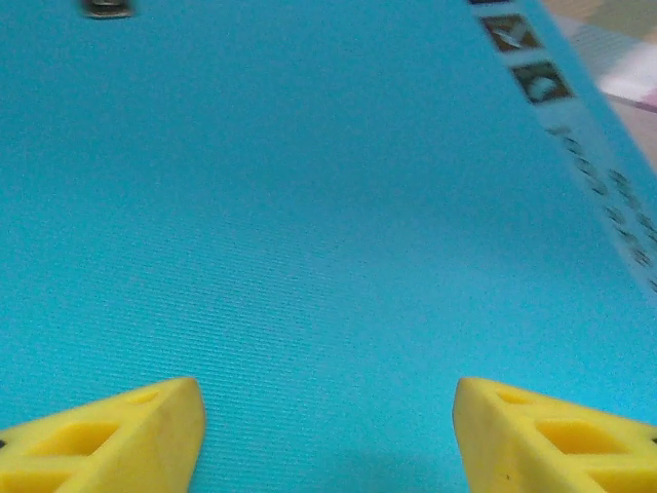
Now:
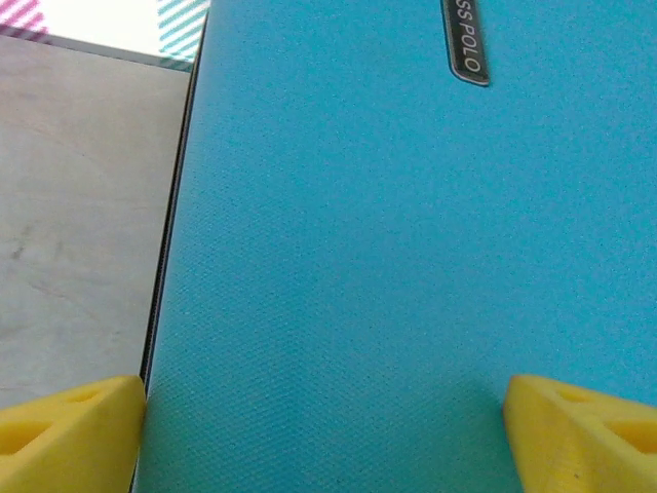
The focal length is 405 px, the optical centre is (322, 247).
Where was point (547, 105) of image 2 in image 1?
out of view
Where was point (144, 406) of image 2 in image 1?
on the gripper
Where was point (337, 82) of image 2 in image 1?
out of view
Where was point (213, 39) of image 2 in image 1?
out of view
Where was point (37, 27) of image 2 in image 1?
out of view
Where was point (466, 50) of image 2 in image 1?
out of view
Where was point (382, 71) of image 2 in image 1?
out of view
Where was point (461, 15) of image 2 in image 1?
out of view
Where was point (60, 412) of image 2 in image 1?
on the gripper
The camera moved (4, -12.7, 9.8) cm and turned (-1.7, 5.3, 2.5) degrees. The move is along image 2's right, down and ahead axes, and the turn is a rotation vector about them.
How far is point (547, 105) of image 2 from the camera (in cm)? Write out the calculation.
In image 1: out of view, so can't triangulate
Depth ≈ 13.7 cm
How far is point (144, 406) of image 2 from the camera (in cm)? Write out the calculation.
In image 1: it moves with the camera, so can't triangulate
Depth ≈ 9.2 cm
